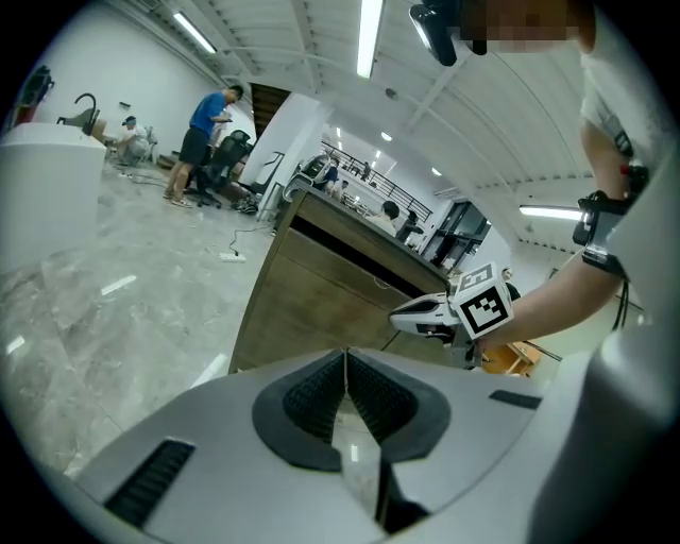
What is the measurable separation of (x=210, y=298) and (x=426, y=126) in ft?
11.933

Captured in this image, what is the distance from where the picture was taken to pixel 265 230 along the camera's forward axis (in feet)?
7.938

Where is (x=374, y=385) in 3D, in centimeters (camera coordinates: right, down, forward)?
(1.8, 6.5, 7.5)

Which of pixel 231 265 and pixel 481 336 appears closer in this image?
pixel 481 336

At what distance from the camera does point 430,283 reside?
0.371 meters

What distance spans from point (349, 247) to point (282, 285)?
18.2 cm

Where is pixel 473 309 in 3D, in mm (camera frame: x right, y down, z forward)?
(170, 56, 169)

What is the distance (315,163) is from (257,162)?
6.292 feet

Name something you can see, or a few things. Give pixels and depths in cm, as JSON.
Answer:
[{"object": "cabinet", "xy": [319, 287], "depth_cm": 36.8}]

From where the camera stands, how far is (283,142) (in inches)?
114.35

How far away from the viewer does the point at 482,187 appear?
8.118ft

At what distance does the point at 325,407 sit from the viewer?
77 millimetres

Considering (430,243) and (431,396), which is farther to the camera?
(430,243)

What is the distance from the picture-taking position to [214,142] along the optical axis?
1.585m

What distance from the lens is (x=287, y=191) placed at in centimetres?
209.4

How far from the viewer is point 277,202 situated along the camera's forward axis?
2.770 meters

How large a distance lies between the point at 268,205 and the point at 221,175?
1.016 m

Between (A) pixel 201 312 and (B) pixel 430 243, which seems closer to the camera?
(A) pixel 201 312
